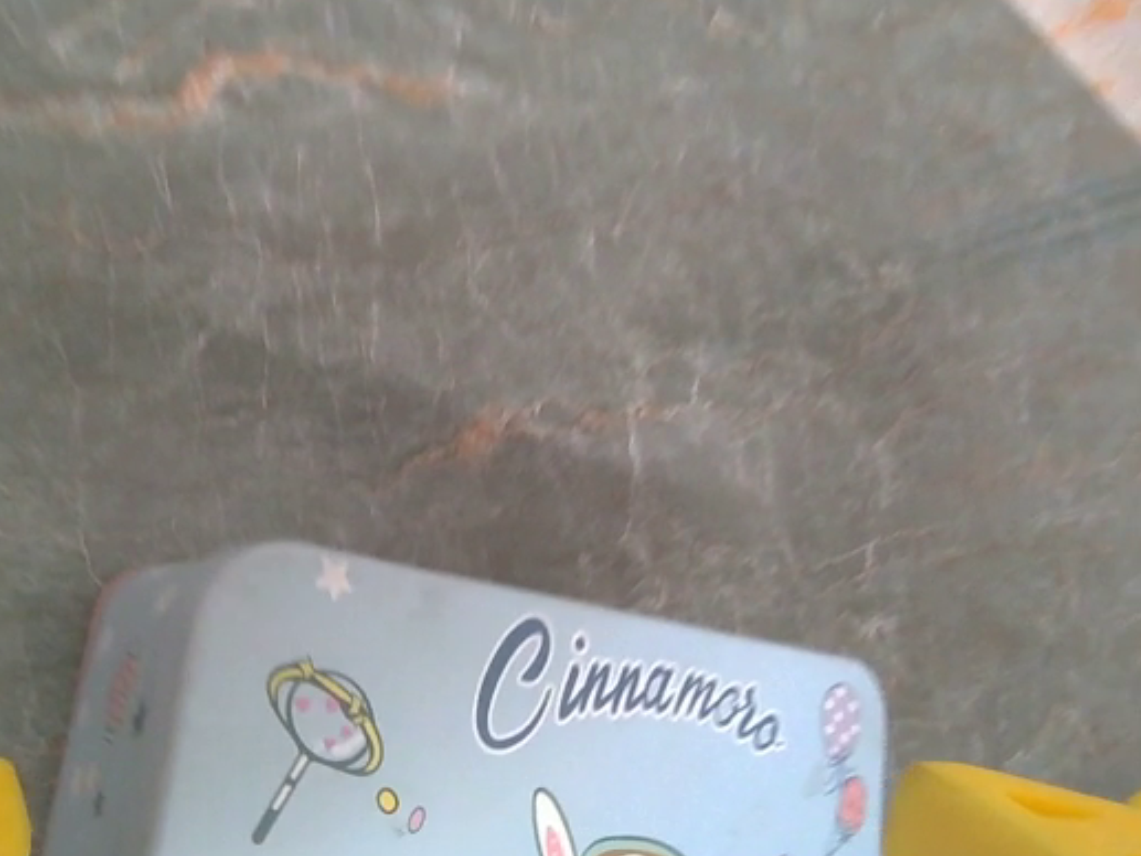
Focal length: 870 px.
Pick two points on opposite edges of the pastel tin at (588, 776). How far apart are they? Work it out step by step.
Actual span ≈ 18.3 cm
Opposite edges: (60, 776), (883, 776)
Span in the image = 883 - 60 = 823 px
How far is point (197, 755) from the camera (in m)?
0.117
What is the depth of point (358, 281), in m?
0.227
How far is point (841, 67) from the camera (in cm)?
37.6
